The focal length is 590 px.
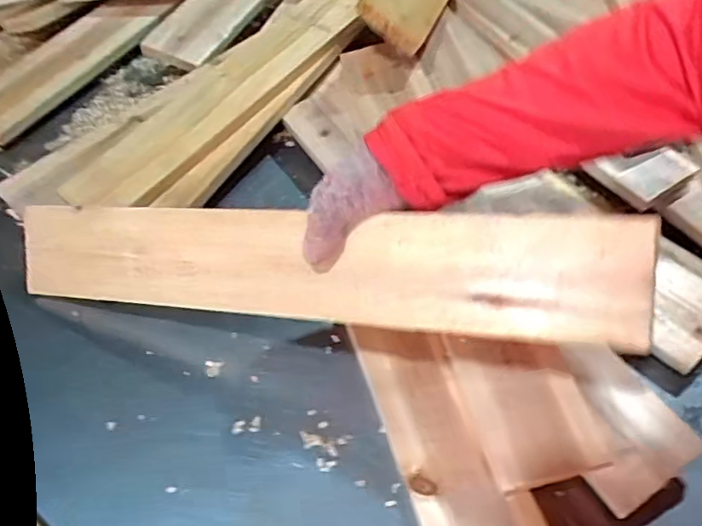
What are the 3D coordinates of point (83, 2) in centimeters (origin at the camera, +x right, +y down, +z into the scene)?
(-35.6, -34.5, 78.8)

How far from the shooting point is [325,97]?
2.165 ft

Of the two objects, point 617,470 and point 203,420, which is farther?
point 203,420

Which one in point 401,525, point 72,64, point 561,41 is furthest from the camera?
point 72,64

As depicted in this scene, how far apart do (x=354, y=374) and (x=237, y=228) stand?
6.05 inches

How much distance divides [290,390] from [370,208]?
173 millimetres

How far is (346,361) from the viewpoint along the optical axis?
0.500 metres

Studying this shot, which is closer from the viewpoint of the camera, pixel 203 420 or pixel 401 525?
pixel 401 525

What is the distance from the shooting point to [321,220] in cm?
39.9

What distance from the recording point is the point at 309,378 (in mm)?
489

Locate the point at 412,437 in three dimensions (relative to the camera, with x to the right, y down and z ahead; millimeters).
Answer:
(46, 129, 438)

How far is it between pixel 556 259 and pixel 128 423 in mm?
341

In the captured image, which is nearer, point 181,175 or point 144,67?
point 181,175

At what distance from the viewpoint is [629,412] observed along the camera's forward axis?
437 millimetres

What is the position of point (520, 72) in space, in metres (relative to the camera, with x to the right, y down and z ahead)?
(0.109, -0.122, 0.381)

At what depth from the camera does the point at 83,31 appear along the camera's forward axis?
2.553 ft

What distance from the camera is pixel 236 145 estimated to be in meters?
0.616

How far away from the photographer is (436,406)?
450 millimetres

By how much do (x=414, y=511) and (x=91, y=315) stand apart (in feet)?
1.063

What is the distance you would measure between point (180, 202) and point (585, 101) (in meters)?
0.388

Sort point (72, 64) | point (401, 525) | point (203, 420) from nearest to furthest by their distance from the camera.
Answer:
point (401, 525) < point (203, 420) < point (72, 64)

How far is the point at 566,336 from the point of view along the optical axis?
369 millimetres

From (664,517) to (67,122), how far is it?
0.710 m
